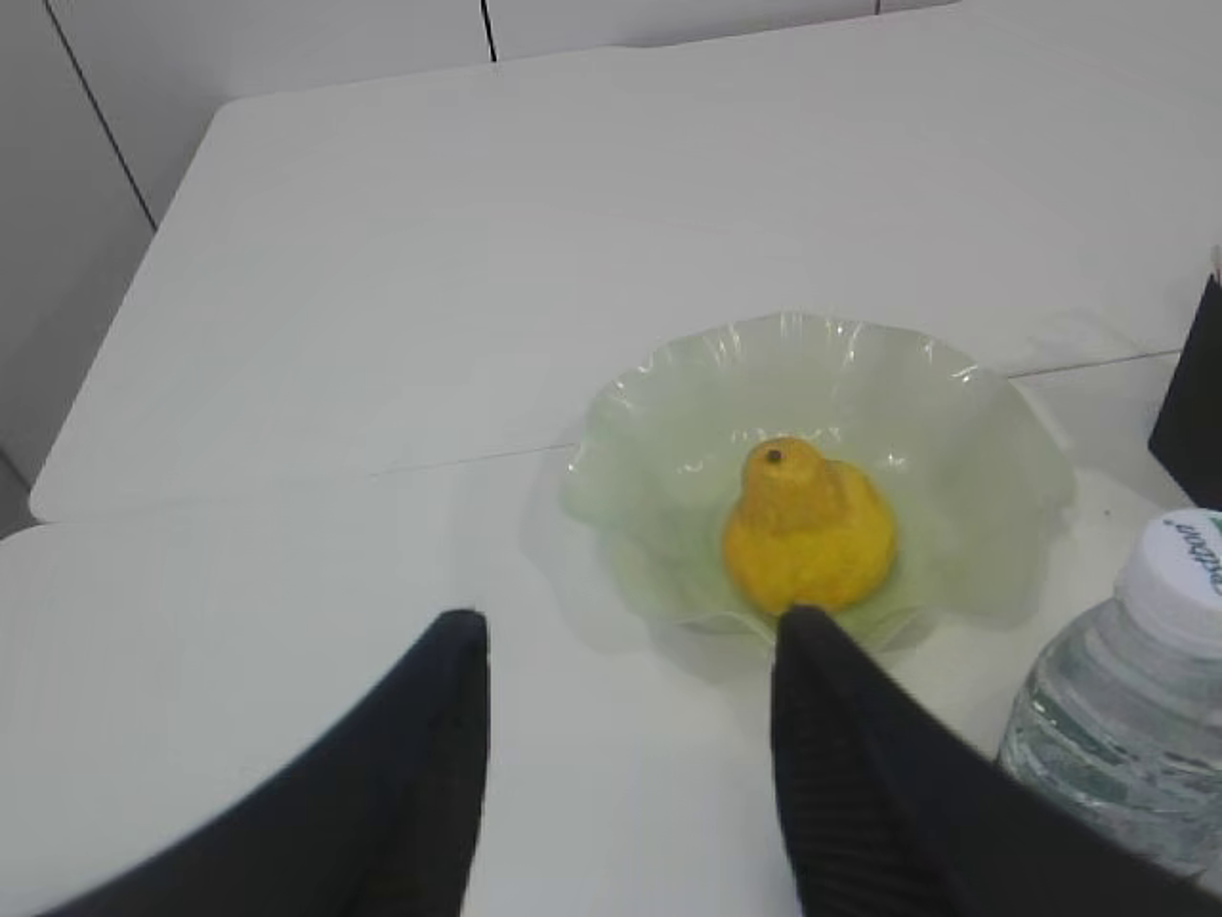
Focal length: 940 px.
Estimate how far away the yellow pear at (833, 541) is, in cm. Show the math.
Actual size: about 6.8 cm
Endpoints: (734, 511), (893, 560)
Size in pixels = sqrt((893 - 734)^2 + (560 - 511)^2) = 166 px
Distance from the camera = focal length * actual size / size in pixels = 940 * 6.8 / 166 = 38.5 cm
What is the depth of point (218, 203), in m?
0.80
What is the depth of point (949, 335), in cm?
56.6
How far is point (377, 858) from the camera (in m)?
0.07
